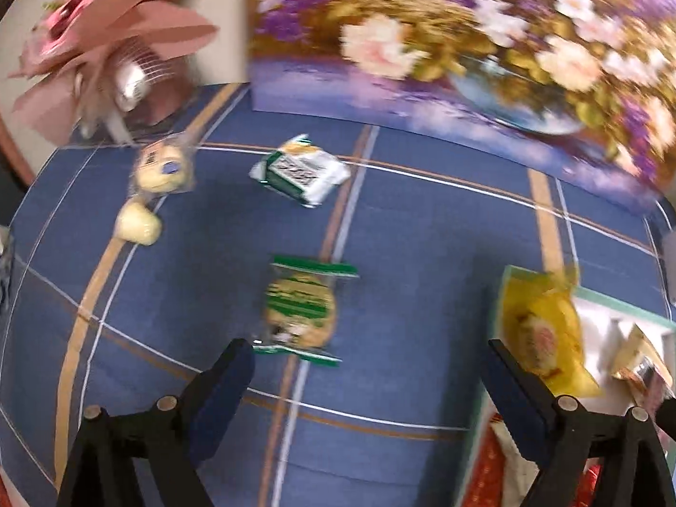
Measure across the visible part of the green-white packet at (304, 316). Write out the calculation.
Physical size ~ 6.9 cm
Opposite edges: (297, 355), (315, 260)
Size in pixels = sqrt((315 - 297)**2 + (355 - 260)**2) = 97 px
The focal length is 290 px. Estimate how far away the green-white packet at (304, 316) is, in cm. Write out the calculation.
Depth = focal length * physical size / size in pixels = 290 * 6.9 / 97 = 20.6 cm
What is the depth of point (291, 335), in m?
0.183
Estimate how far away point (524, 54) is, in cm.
20.9
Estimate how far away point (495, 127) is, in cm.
28.4
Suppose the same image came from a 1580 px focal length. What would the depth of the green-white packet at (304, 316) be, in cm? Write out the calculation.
Depth = focal length * physical size / size in pixels = 1580 * 6.9 / 97 = 112.4 cm
